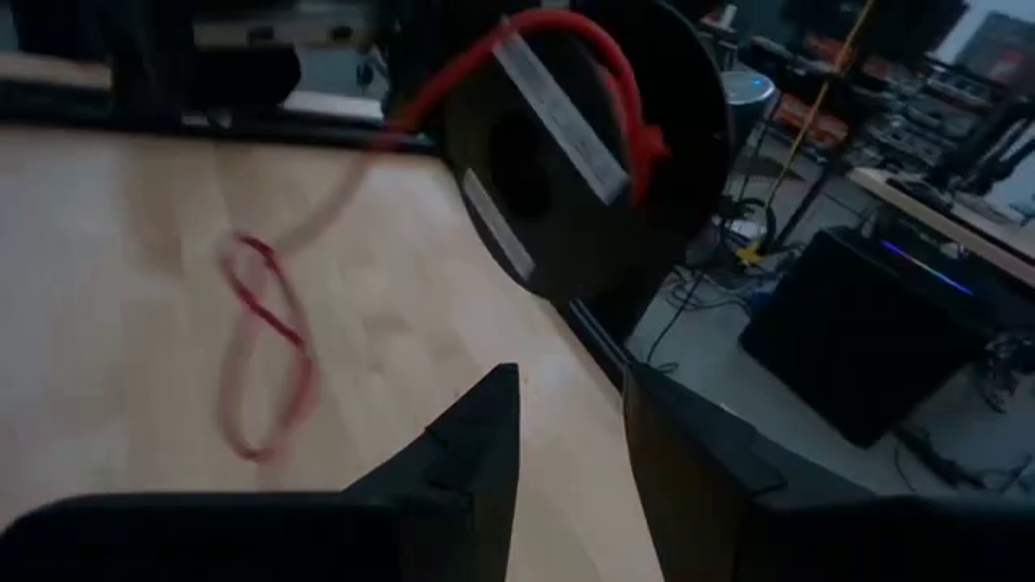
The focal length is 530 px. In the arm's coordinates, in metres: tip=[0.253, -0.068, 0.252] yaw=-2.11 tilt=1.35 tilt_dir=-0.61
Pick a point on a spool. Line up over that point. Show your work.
Spool: pixel (471, 67)
Spot straight below the gripper: below the picture
Offset right in the picture: about -0.039 m
Offset up in the picture: about 0.071 m
Picture right, in the arm's axes = (cos(yaw), sin(yaw)) = (cos(-2.11), sin(-2.11)) = (-0.513, -0.858)
Picture up, in the arm's axes = (-sin(yaw), cos(yaw)) = (0.858, -0.513)
Move = offset right * picture right + offset up * picture up = -0.039 * (-0.513, -0.858) + 0.071 * (0.858, -0.513) = (0.081, -0.003) m
New position = tip + move = (0.253, -0.068) + (0.081, -0.003) = (0.334, -0.071) m
Distance to move = sqrt(0.081^2 + (-0.003)^2) = 0.081 m
Lined up before the move (within 0.02 m)? 0.081 >= 0.02, so no
